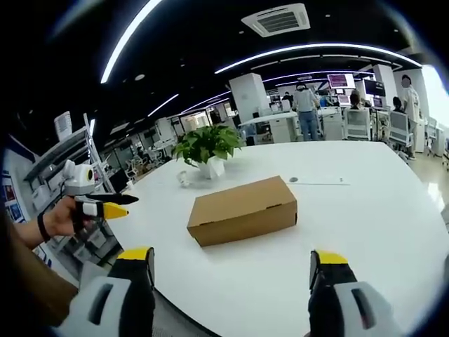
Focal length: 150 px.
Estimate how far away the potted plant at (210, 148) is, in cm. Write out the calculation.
Actual size ≈ 24.8 cm
Edge pixels: (188, 132), (226, 159)
Size in pixels = √((226 − 188)² + (159 − 132)²) = 47 px
Distance from the camera = focal length × actual size / size in pixels = 150 × 24.8 / 47 = 79.1 cm
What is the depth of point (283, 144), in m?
1.088
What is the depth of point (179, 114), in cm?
558.7
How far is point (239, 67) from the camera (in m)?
3.810
